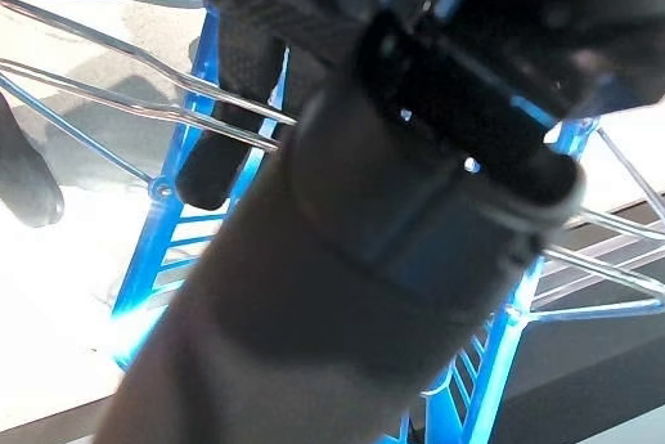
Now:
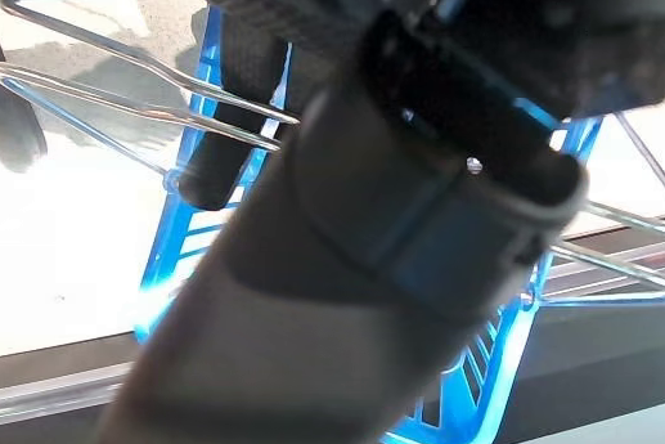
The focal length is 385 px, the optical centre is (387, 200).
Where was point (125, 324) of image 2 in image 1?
hidden
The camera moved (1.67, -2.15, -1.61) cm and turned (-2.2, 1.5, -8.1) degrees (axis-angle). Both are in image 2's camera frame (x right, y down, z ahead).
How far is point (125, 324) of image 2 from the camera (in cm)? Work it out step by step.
Match in image 1: hidden, so can't triangulate
Estimated depth: about 52.3 cm
